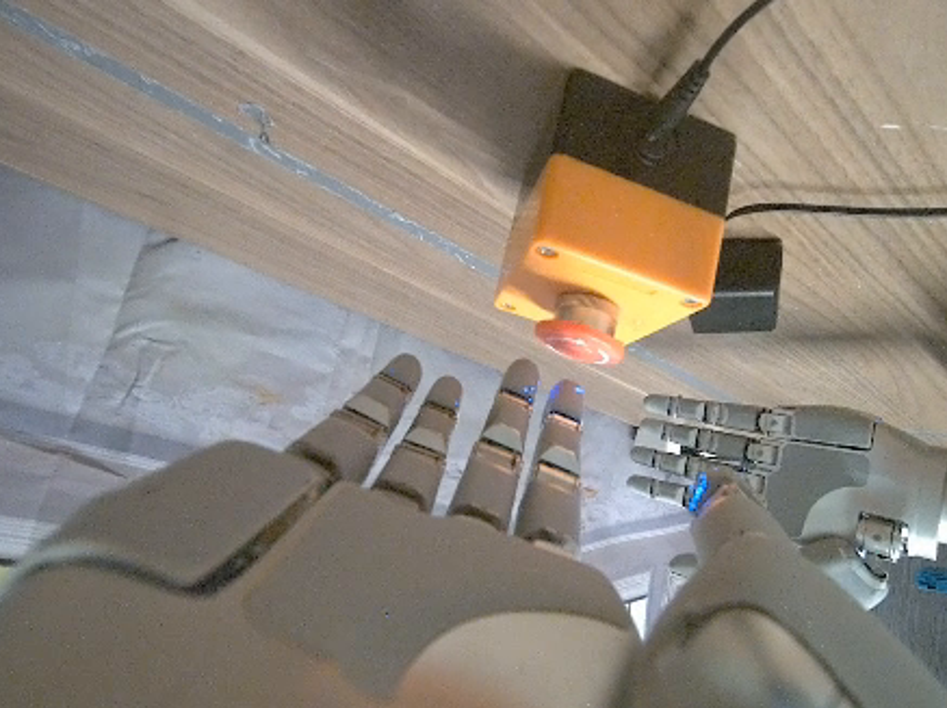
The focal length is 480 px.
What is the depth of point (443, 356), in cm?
64.1
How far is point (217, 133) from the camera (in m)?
0.28
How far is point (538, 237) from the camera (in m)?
0.17
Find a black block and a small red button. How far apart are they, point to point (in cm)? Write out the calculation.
Black block: at (735, 282), depth: about 25.0 cm
Small red button: at (584, 338), depth: about 19.2 cm
Offset in the image plane: about 9.5 cm
Depth offset = 25.0 - 19.2 = 5.8 cm
Total distance = sqrt(offset in the image plane^2 + depth offset^2) = sqrt(9.5^2 + 5.8^2) = 11.1 cm
